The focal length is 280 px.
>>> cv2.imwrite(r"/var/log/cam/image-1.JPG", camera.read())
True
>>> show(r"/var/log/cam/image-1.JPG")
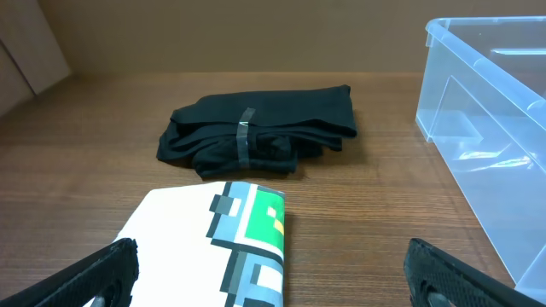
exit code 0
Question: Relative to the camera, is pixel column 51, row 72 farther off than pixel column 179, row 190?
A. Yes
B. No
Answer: A.

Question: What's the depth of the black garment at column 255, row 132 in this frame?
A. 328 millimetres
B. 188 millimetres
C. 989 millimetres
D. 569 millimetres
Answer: A.

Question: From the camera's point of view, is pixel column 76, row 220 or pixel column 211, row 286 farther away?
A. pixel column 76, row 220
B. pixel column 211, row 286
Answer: A.

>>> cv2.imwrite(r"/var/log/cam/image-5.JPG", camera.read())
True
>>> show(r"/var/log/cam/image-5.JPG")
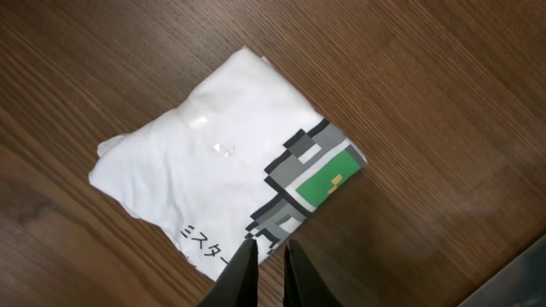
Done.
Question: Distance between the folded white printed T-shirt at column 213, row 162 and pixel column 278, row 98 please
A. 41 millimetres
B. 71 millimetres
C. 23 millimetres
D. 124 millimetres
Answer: B.

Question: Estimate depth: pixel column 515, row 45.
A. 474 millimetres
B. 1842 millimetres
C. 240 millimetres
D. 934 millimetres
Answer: C.

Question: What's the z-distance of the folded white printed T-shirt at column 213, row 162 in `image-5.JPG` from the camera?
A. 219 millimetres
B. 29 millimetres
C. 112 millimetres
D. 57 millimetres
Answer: A.

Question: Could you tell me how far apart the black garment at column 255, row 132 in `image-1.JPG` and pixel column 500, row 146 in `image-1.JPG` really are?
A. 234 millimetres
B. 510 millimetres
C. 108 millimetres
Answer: A.

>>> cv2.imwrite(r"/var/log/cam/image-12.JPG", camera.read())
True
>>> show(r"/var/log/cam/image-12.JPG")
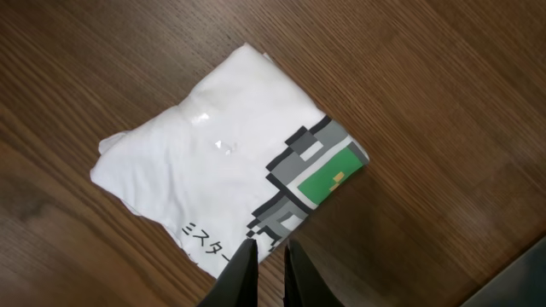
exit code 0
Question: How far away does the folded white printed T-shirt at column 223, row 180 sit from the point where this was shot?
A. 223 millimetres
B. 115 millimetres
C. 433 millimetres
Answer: A.

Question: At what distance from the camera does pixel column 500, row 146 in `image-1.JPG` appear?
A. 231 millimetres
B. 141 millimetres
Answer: A.

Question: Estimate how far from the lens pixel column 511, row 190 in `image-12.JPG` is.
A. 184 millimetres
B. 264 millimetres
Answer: B.

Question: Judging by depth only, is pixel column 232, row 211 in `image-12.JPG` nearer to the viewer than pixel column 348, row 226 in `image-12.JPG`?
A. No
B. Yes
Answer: B.

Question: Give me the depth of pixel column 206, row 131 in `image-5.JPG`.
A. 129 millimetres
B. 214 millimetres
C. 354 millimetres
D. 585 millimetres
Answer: B.

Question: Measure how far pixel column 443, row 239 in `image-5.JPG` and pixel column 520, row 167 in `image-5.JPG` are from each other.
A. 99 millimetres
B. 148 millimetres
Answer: A.

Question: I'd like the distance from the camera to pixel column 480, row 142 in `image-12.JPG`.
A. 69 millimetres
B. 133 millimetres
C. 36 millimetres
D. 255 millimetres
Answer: D.

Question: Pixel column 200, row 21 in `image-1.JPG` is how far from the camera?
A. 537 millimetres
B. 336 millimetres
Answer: A.

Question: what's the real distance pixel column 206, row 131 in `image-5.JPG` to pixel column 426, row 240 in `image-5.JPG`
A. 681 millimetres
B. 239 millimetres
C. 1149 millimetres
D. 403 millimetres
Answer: B.

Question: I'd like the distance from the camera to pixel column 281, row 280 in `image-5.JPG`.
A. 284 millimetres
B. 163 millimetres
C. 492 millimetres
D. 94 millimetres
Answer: A.

